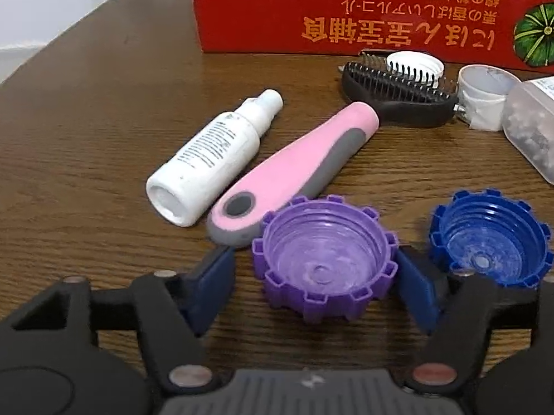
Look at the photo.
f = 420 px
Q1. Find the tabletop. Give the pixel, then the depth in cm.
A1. 37,126, 25.2 cm

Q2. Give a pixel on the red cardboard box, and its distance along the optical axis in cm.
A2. 372,25, 30.5 cm

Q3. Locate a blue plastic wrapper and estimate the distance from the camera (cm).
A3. There isn't a blue plastic wrapper in this view.

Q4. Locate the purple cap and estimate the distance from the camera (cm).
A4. 325,262, 14.6 cm

